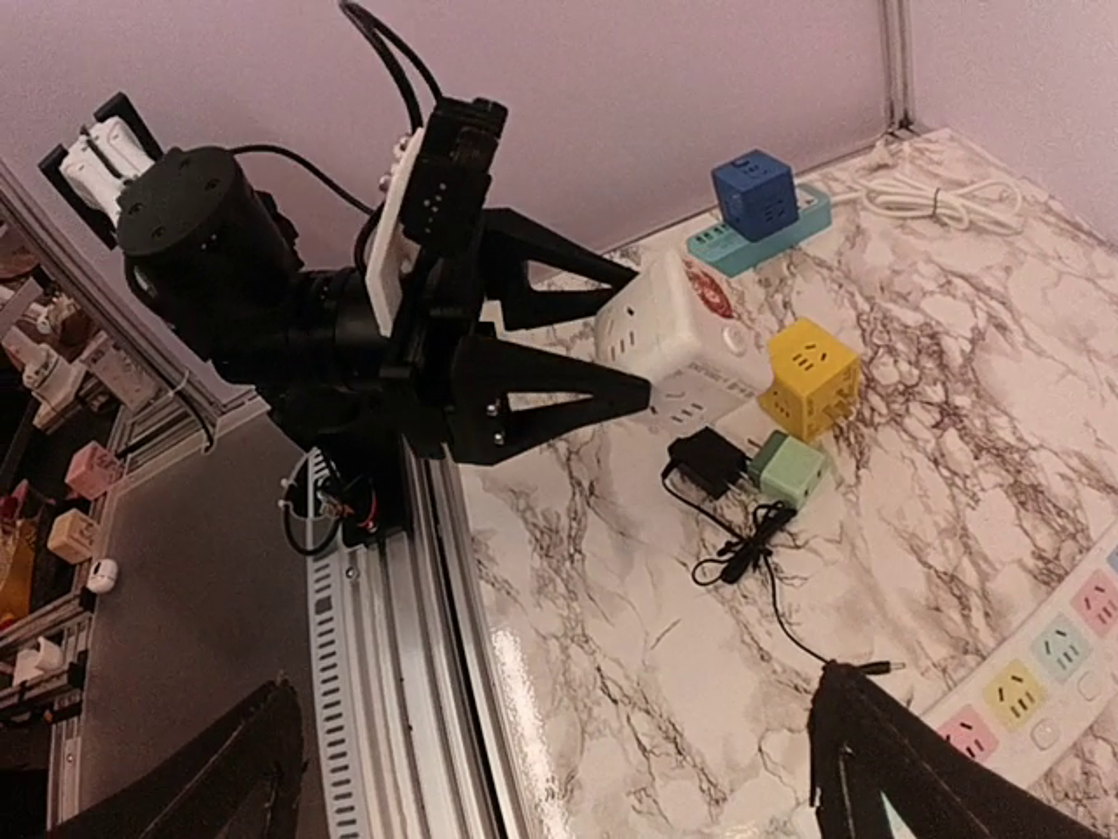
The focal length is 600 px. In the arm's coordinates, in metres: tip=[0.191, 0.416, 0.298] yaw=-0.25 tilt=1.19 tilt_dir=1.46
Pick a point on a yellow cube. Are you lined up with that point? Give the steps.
Yellow cube: pixel (816, 371)
Going straight down, the gripper lands at: (706, 801)
Gap right in the picture ~ 0.123 m
Gap up in the picture ~ 0.255 m
Picture right, in the arm's axes = (cos(yaw), sin(yaw)) = (cos(-0.25), sin(-0.25)) = (0.969, -0.247)
Picture up, in the arm's axes = (-sin(yaw), cos(yaw)) = (0.247, 0.969)
Move = gap right * picture right + gap up * picture up = 0.123 * (0.969, -0.247) + 0.255 * (0.247, 0.969) = (0.182, 0.217) m
Target = tip + move = (0.191, 0.416) + (0.182, 0.217) = (0.373, 0.633) m
Distance to move = sqrt(0.182**2 + 0.217**2) = 0.283 m
Lined up (within 0.02 m)? 0.283 >= 0.02, so no
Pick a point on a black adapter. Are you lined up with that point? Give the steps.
Black adapter: pixel (704, 455)
Going straight down, the gripper lands at: (706, 801)
Gap right in the picture ~ 0.032 m
Gap up in the picture ~ 0.232 m
Picture right, in the arm's axes = (cos(yaw), sin(yaw)) = (cos(-0.25), sin(-0.25)) = (0.969, -0.247)
Picture up, in the arm's axes = (-sin(yaw), cos(yaw)) = (0.247, 0.969)
Move = gap right * picture right + gap up * picture up = 0.032 * (0.969, -0.247) + 0.232 * (0.247, 0.969) = (0.088, 0.217) m
Target = tip + move = (0.191, 0.416) + (0.088, 0.217) = (0.279, 0.633) m
Distance to move = sqrt(0.088**2 + 0.217**2) = 0.234 m
Lined up (within 0.02 m)? 0.234 >= 0.02, so no
